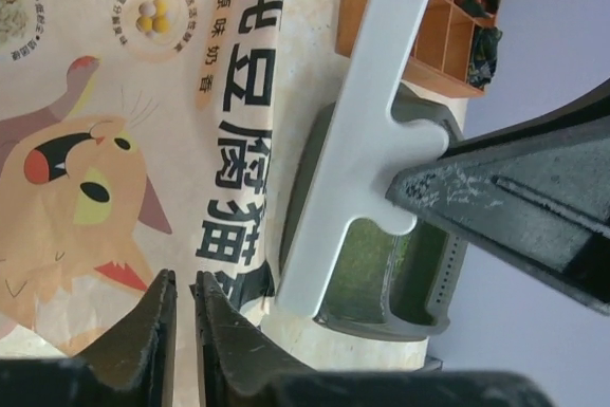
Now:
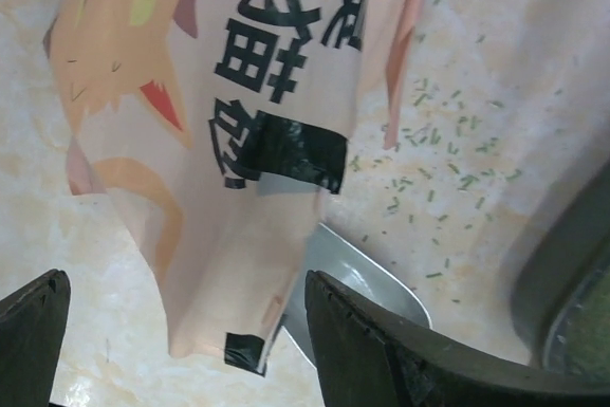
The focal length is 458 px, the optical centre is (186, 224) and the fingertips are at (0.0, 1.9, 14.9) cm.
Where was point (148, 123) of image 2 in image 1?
[110, 293]
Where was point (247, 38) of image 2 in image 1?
[221, 231]
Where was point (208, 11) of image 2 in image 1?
[179, 214]
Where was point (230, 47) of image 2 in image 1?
[208, 238]
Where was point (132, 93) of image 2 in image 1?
[86, 274]
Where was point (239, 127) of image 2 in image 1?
[225, 287]
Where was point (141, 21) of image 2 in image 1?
[94, 221]
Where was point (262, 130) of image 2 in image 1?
[243, 284]
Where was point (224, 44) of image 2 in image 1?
[202, 237]
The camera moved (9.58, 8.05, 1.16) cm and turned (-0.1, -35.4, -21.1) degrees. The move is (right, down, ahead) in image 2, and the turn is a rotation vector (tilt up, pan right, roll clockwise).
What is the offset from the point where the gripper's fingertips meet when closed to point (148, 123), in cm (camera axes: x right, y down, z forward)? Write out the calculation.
Match in image 1: (110, 293)
Lens distortion: small
Corrected for the turn = (110, 293) rotated by (0.1, 35.4, 21.1) degrees = (379, 319)
Shift in x = 379 - 148 = 231 px
Pixels from centre = 379 - 186 = 193 px
Depth = (focal length · move right - pixels from centre · move ahead) / shift = (458 · 9.58 - 193 · 1.16) / 231 = (4387.64 - 223.88) / 231 = 4163.76 / 231 = 18.0 cm
Right of the camera = (x - centre x) · depth / focal length = (148 - 186) · 18.0 / 458 = -1.5 cm
Down from the camera = (y - centre y) · depth / focal length = (123 - 224) · 18.0 / 458 = -4.0 cm
From the fingertips = (right, down, depth) - fingertips = (-1.5, -4.0, 18.0) - (0.0, 1.9, 14.9) = (-1.5, -5.9, 3.1) cm
Between the fingers? no
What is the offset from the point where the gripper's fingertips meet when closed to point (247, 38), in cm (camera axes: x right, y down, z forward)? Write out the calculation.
Match in image 1: (221, 231)
Lens distortion: small
Corrected for the turn = (221, 231) rotated by (0.1, 35.4, 21.1) degrees = (551, 311)
Shift in x = 551 - 247 = 304 px
Pixels from centre = 551 - 186 = 365 px
Depth = (focal length · move right - pixels from centre · move ahead) / shift = (458 · 9.58 - 365 · 1.16) / 304 = (4387.64 - 423.4) / 304 = 3964.24 / 304 = 13.0 cm
Right of the camera = (x - centre x) · depth / focal length = (247 - 186) · 13.0 / 458 = 1.7 cm
Down from the camera = (y - centre y) · depth / focal length = (38 - 224) · 13.0 / 458 = -5.3 cm
From the fingertips = (right, down, depth) - fingertips = (1.7, -5.3, 13.0) - (0.0, 1.9, 14.9) = (1.7, -7.2, -1.9) cm
Between the fingers? no
